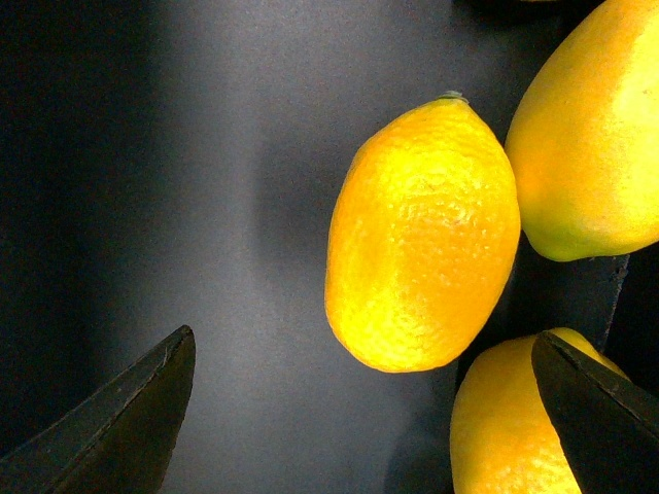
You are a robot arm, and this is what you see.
Determine whether the lemon @ (423, 237) is located at a distance greater than 19 centimeters from the camera.
No.
camera to the mango @ (587, 134) distance pls
A rough figure will do.
10 centimeters.
What's the z-distance of pixel (56, 281) from the camera? A rough figure will do.
17 centimeters.
